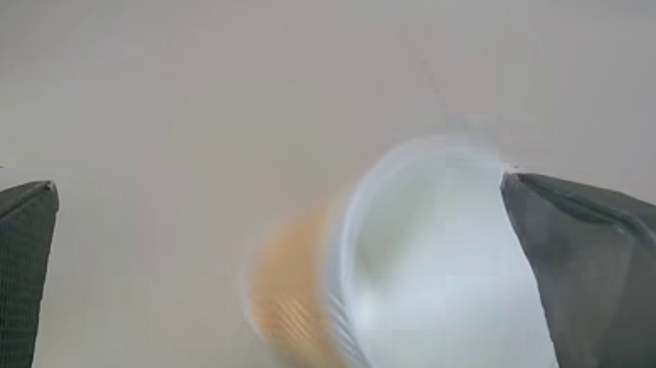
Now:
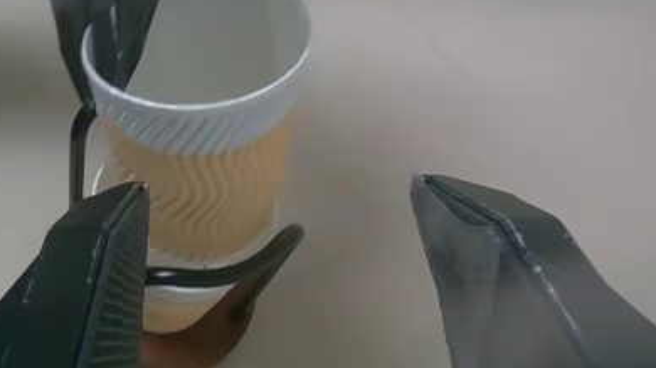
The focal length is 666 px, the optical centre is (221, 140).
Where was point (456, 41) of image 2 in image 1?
out of view
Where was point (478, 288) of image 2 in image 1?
on the gripper
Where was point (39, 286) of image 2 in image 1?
on the gripper
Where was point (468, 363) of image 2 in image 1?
on the gripper
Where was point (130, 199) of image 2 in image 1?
on the gripper
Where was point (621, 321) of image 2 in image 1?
on the gripper
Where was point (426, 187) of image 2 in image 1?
on the gripper
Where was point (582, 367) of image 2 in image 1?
on the gripper
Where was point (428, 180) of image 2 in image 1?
on the gripper
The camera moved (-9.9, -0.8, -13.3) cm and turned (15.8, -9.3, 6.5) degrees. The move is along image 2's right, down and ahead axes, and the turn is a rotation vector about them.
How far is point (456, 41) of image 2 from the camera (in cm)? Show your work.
Same point in image 1: out of view, so can't triangulate
Estimated depth ~ 47.9 cm
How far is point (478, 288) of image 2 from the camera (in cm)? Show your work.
Same point in image 1: it moves with the camera, so can't triangulate
Estimated depth ~ 7.9 cm
